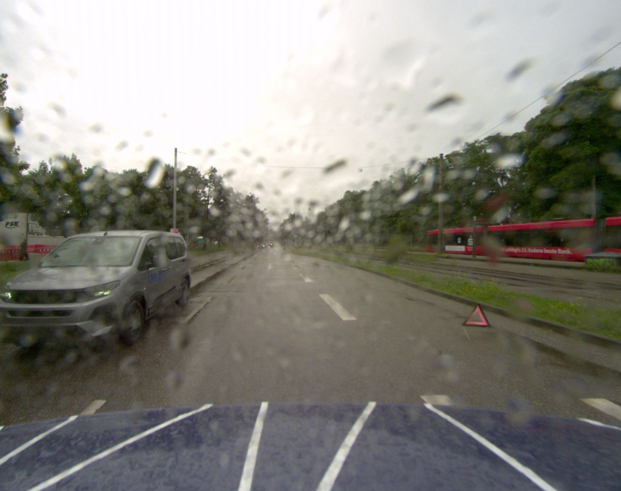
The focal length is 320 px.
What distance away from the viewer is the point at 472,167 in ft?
159

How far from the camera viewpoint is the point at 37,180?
72.9 ft

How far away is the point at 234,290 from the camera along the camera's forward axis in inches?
417

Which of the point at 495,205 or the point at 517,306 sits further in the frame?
the point at 495,205

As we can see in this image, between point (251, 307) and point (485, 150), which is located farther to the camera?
point (485, 150)

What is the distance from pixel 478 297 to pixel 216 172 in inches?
1673

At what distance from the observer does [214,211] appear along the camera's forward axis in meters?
45.9

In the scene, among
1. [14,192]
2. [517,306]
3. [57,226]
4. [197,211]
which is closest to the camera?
[517,306]

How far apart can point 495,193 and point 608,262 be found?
33615 mm

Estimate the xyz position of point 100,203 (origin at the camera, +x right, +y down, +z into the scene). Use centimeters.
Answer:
(-1063, -213, 1461)

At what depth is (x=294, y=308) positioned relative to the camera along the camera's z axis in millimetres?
7818

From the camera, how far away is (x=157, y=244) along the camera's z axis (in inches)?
238

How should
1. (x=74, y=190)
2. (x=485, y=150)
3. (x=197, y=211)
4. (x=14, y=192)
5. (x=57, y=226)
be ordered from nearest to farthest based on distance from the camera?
(x=14, y=192), (x=74, y=190), (x=57, y=226), (x=197, y=211), (x=485, y=150)

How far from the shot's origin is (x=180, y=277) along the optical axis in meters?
6.91

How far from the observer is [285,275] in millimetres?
15328

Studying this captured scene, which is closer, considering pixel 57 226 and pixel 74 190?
pixel 74 190

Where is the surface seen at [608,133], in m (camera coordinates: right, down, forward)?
(27.93, -10.74, 35.13)

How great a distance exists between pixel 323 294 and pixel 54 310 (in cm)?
726

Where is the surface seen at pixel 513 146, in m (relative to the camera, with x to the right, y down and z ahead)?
(27.43, -13.78, 48.92)

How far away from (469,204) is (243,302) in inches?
1888

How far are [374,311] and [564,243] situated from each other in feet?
95.4

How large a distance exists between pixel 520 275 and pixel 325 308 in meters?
15.2

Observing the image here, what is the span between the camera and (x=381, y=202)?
80580 mm
